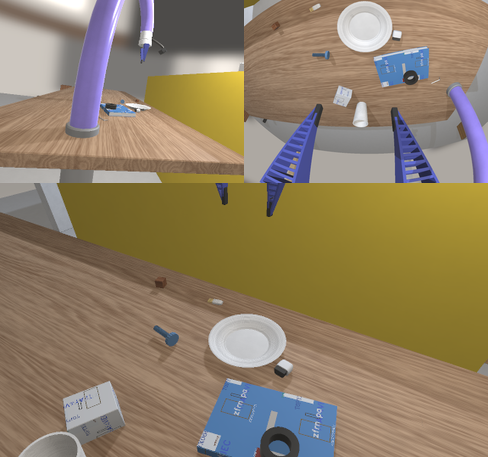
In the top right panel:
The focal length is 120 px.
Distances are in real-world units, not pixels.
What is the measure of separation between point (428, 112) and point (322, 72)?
0.59m

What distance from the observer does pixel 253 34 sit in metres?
0.28

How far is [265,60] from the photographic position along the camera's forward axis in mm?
372

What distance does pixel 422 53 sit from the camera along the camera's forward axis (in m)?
0.34

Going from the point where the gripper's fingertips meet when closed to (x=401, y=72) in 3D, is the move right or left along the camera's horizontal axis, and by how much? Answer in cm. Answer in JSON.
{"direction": "right", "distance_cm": 13.5}

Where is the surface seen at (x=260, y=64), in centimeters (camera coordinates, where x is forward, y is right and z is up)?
(38.7, -50.8, 13.0)

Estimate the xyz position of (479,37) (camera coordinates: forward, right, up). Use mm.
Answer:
(262, 445, 212)

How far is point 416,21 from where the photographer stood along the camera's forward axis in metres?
0.28

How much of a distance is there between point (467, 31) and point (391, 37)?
11.80 inches

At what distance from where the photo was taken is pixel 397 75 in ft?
1.32

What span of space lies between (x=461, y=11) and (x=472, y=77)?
1.127ft

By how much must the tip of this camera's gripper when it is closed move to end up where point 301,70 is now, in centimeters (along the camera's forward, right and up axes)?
(30.3, -25.0, 10.3)

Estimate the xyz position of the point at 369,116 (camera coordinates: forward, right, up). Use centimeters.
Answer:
(62.7, 2.0, -13.5)

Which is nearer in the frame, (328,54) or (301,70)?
(328,54)

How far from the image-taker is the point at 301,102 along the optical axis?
1.866 feet

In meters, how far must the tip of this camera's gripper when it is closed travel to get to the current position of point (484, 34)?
0.56

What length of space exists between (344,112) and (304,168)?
55.3 cm

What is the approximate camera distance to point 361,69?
0.41m

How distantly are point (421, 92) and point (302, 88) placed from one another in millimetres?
554

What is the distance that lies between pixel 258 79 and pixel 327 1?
0.57m

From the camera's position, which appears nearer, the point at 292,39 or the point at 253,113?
the point at 292,39

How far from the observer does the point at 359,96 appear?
51.9 centimetres

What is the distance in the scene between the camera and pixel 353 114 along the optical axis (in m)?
0.62

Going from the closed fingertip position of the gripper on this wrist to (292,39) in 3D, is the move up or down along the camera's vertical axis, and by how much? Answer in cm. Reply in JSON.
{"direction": "up", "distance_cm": 20.1}

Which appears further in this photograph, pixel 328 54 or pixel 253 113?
pixel 253 113
